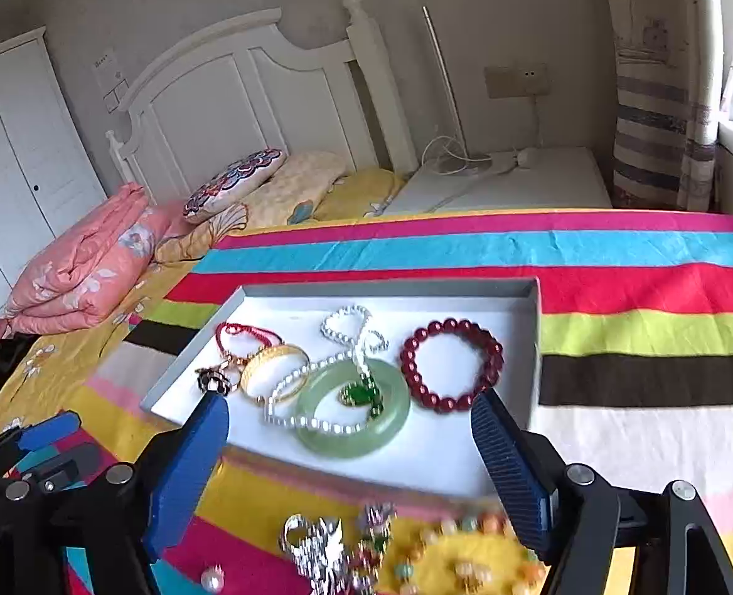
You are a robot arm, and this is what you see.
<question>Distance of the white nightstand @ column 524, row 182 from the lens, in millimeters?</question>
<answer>Roughly 812 mm from the viewpoint.</answer>
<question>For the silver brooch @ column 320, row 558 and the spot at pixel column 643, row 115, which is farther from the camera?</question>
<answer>The spot at pixel column 643, row 115, by depth.</answer>
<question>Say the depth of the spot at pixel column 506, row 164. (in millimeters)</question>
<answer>About 922 mm.</answer>
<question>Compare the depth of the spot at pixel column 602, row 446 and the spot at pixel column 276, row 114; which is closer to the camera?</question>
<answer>Pretty sure it's the spot at pixel column 602, row 446.</answer>
